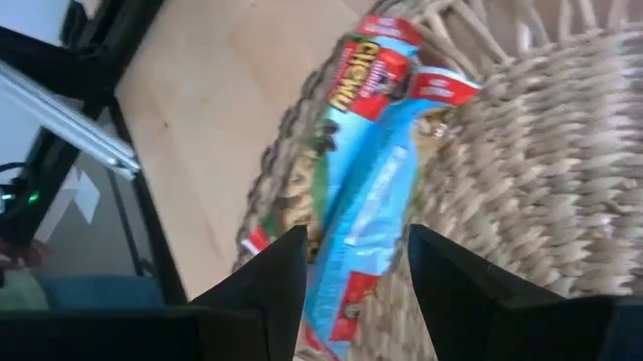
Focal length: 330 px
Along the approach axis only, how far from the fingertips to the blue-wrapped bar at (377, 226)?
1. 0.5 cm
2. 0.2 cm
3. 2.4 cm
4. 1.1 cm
3.
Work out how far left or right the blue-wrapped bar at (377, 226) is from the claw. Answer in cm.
right by 0.9 cm
